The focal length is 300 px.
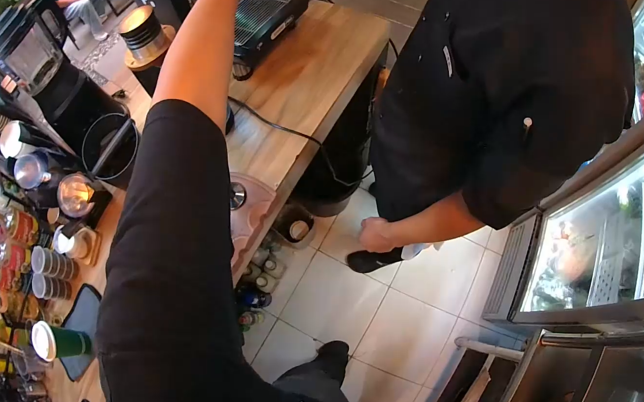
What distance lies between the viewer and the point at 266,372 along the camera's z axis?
48.83 inches

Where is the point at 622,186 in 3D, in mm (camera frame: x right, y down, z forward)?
(1034, -8, 642)

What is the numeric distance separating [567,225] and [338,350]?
120.0cm

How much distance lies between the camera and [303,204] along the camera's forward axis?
148.5 centimetres

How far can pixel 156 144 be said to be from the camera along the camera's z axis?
0.677ft

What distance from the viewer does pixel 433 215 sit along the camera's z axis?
50.6 centimetres

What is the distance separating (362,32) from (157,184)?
2.609ft

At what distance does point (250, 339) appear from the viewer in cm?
131.1

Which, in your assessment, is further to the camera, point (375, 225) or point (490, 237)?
point (490, 237)

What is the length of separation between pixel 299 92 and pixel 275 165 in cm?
20.9

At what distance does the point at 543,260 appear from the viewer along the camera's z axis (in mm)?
1045

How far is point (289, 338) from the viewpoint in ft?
4.358

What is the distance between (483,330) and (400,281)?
1.768ft

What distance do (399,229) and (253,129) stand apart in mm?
402

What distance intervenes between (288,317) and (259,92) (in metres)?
1.060

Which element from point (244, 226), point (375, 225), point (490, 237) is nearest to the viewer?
point (244, 226)

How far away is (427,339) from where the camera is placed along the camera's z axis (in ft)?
4.244

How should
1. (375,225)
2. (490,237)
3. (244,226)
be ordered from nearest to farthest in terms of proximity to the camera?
1. (244,226)
2. (375,225)
3. (490,237)

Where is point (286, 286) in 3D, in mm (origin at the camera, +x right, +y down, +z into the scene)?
(-174, 415, 1405)

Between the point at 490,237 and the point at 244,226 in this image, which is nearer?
the point at 244,226

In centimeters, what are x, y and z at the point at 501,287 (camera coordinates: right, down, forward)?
(86.0, 44.7, 123.4)

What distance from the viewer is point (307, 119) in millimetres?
687
